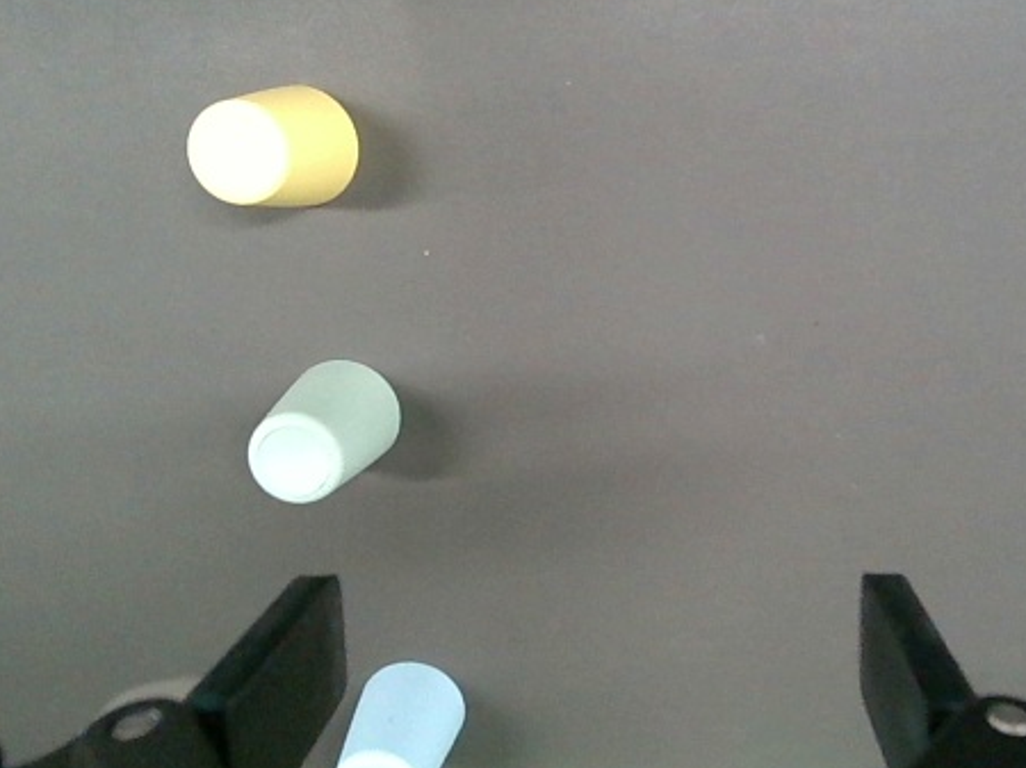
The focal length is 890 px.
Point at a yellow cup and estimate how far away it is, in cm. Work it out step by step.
Location: (274, 149)
Endpoints: (188, 146), (356, 146)
Span in pixels = 356 - 188 = 168 px
Physical span: about 9.9 cm
Distance from the camera = focal length * physical span / span in pixels = 890 * 9.9 / 168 = 52.4 cm
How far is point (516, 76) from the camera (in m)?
0.546
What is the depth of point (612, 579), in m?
0.616
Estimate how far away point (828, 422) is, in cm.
59.0
